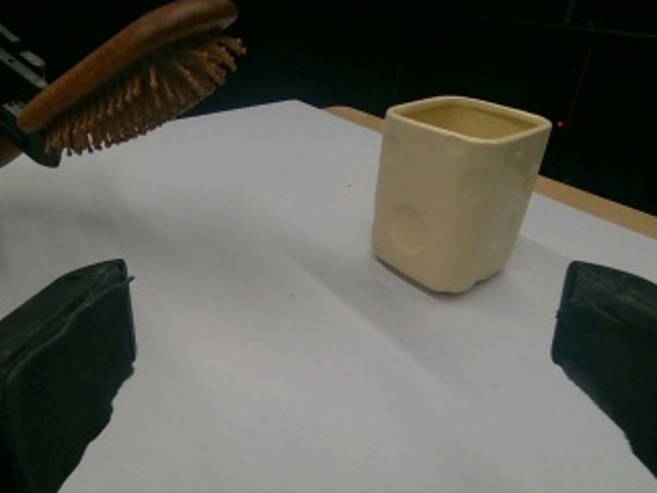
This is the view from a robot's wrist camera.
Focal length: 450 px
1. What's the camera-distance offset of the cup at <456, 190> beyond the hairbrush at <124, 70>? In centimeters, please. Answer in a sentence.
It's 4.5 centimeters farther away.
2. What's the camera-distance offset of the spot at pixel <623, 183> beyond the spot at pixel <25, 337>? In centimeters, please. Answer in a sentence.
It's 149.0 centimeters farther away.
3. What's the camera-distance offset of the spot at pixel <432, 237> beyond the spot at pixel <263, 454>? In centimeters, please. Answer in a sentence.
It's 8.2 centimeters farther away.
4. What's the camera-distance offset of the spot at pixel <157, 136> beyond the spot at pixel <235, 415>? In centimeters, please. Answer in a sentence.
It's 32.4 centimeters farther away.
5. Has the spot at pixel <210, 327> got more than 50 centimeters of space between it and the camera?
No.
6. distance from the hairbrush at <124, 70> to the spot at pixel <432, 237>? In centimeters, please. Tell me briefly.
About 19.6 centimeters apart.
